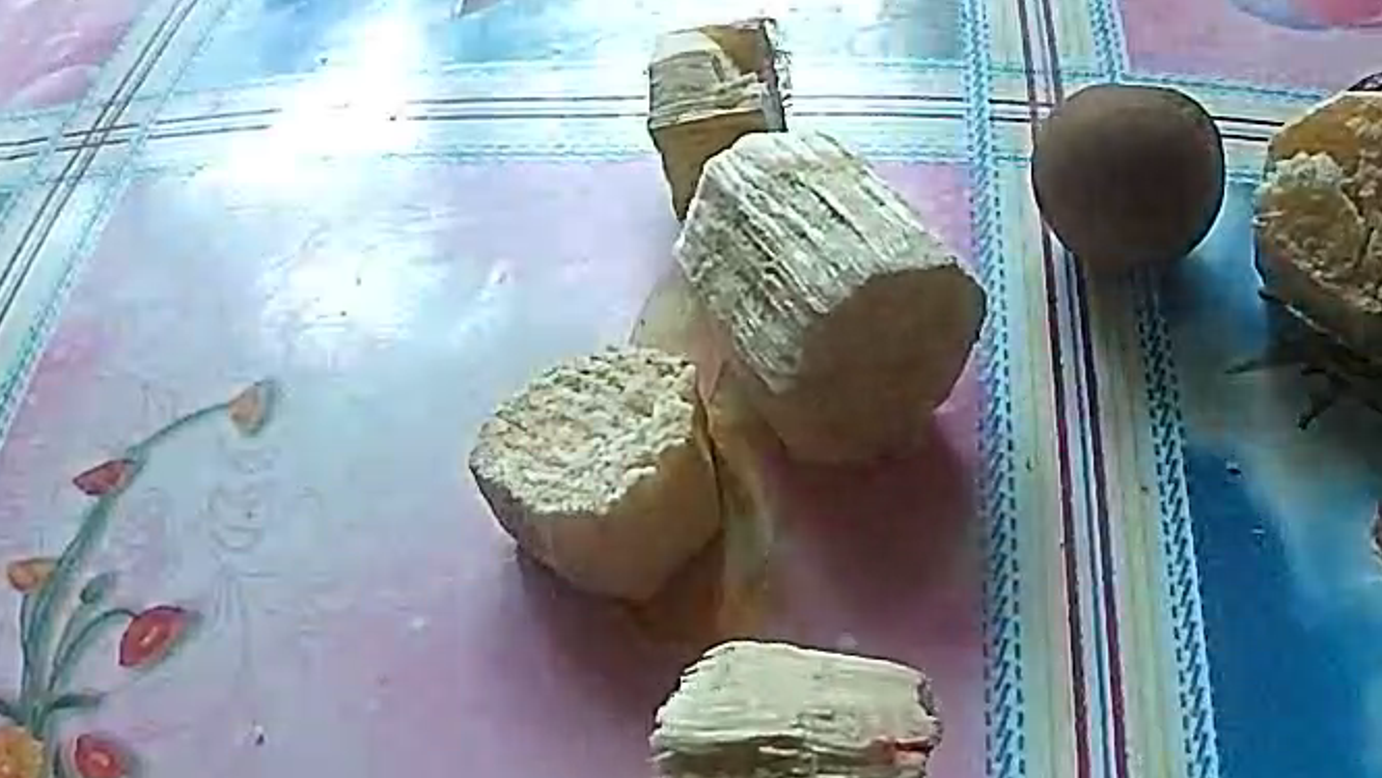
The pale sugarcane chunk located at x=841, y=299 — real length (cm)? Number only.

3.5

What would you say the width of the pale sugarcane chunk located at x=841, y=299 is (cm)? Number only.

2.3

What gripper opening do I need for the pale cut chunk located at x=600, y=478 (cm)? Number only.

2.3

